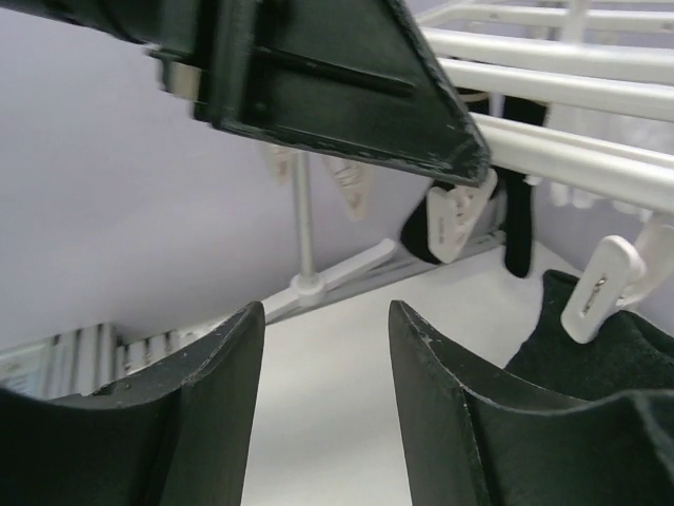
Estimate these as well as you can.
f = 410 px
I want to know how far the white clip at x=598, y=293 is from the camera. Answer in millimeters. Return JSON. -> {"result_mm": 155}
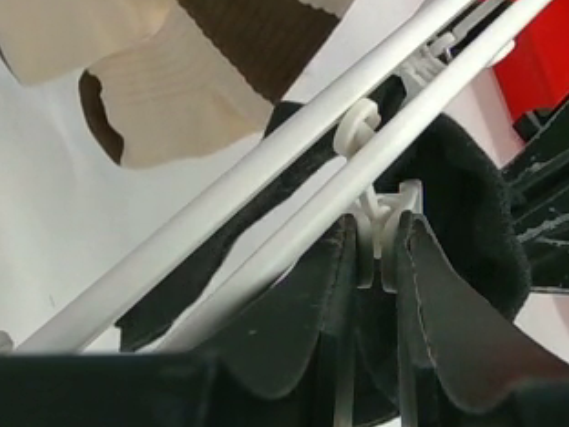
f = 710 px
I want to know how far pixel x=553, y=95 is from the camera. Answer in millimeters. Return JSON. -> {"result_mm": 670}
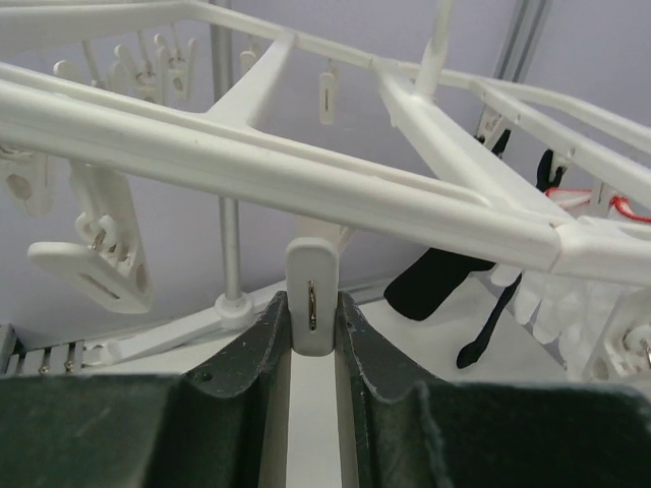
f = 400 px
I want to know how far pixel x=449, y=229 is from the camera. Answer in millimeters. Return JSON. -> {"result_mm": 99}
